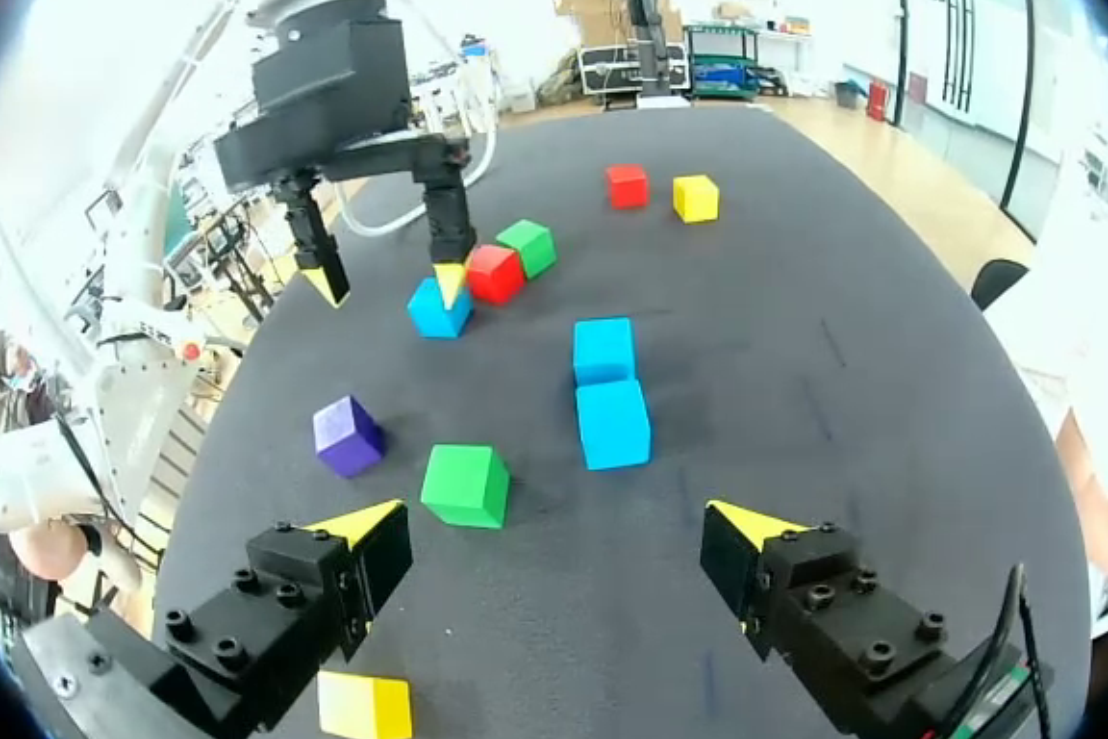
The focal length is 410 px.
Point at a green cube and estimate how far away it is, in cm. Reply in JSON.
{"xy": [526, 235], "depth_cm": 28.9}
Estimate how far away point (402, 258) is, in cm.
35.7
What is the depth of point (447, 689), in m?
0.129
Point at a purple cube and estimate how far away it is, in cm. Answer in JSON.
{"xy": [351, 445], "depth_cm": 19.5}
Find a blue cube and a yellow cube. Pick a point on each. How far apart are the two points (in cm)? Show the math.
Blue cube: pixel (616, 428), depth ≈ 17.2 cm
Yellow cube: pixel (697, 197), depth ≈ 30.2 cm
Gap across the image ≈ 18.5 cm
Depth gap = 30.2 - 17.2 = 13.0 cm
Total distance = sqrt(gap across the image^2 + depth gap^2) = sqrt(18.5^2 + 13.0^2) = 22.6 cm
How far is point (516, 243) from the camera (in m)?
0.284
